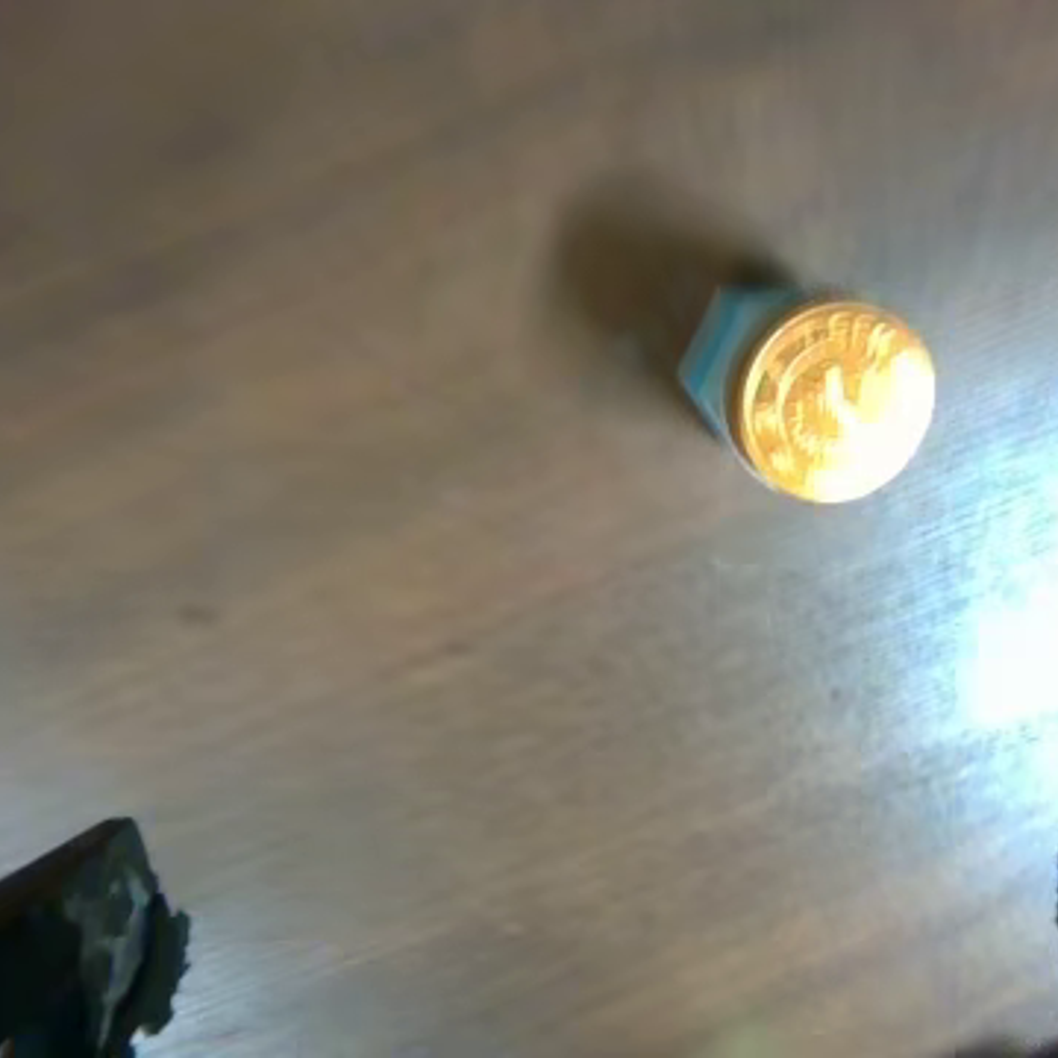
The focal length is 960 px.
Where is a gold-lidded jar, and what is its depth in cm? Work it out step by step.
Location: (803, 377)
Endpoints: (761, 481), (852, 300)
Apparent size = sqrt((852 - 761)^2 + (481 - 300)^2) = 203 px
Real size: about 3.8 cm
Distance from the camera = focal length * real size / apparent size = 960 * 3.8 / 203 = 18.0 cm
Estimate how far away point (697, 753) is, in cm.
26.3
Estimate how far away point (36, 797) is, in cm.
25.4
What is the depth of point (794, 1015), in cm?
29.6
